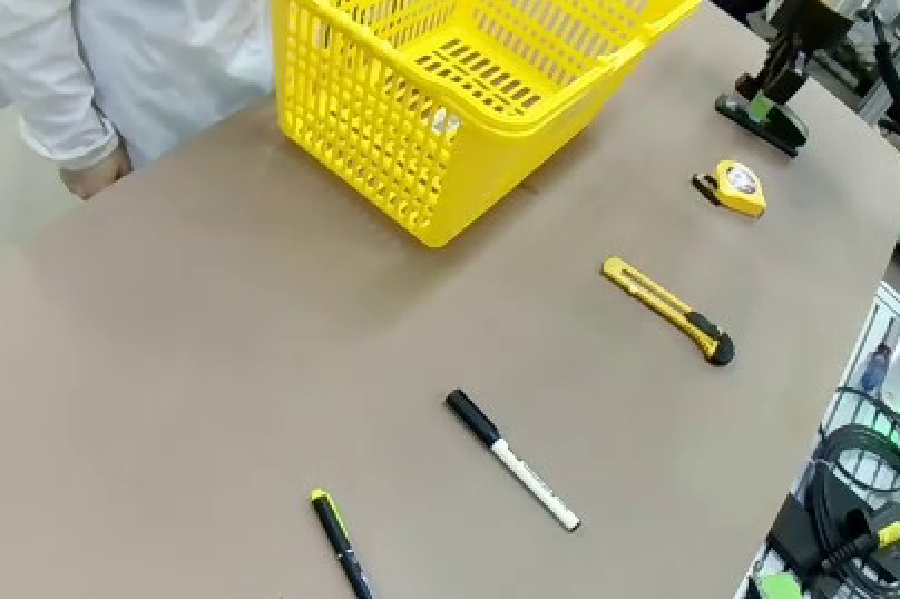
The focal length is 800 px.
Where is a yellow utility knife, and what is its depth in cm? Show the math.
Pixel: (669, 310)
Endpoints: (609, 259), (731, 360)
Apparent size = √((731 - 609)² + (360 - 259)²) = 158 px
Physical size ≈ 14.6 cm
Distance = focal length · physical size / apparent size = 800 · 14.6 / 158 = 73.9 cm
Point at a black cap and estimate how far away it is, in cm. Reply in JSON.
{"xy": [471, 415], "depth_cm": 60.1}
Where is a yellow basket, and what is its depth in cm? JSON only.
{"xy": [466, 18], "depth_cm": 82.8}
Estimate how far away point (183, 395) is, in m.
0.547
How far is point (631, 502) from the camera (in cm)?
62.0
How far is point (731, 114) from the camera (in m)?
0.903
